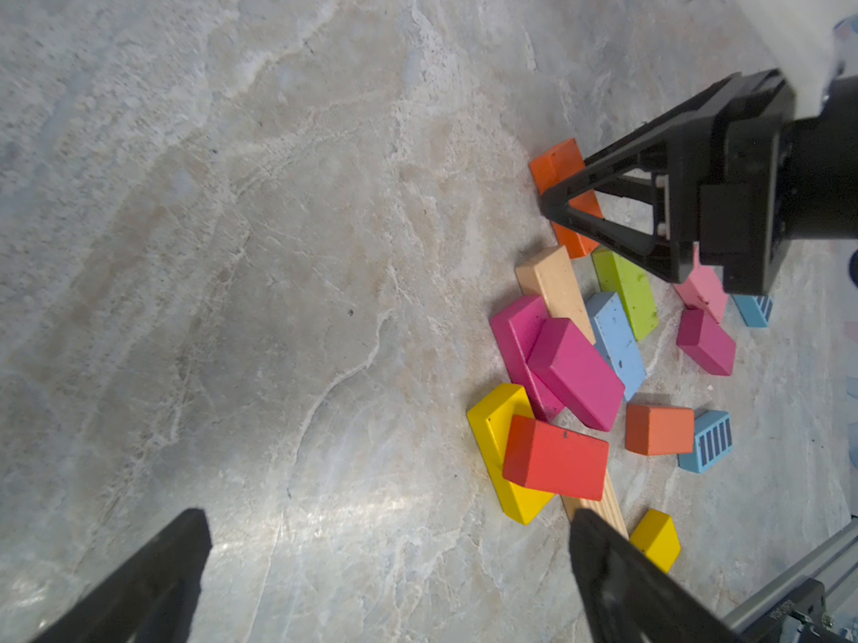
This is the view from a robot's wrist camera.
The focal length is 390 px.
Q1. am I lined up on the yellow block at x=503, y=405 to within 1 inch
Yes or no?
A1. no

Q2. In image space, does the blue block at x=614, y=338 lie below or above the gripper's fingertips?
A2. The blue block at x=614, y=338 appears above the gripper's fingertips in the photo.

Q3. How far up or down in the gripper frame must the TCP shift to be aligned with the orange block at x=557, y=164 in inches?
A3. 2.2 inches up in the wrist view.

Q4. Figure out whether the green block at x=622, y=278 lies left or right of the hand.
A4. Right for the green block at x=622, y=278.

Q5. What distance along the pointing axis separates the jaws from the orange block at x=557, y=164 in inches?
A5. 6.5 inches along the approach axis.

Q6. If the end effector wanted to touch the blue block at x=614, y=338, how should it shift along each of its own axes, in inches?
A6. Go 5.4 inches right, 1.4 inches down and 5.5 inches forward.

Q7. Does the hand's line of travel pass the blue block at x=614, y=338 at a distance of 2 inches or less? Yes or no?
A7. no

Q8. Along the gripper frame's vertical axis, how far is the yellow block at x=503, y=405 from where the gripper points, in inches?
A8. Shift 1.6 inches down.

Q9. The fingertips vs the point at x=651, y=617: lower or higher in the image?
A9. The fingertips are higher in the image.

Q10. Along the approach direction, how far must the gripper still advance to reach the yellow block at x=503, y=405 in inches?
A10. Roughly 3.4 inches ahead of the tips.

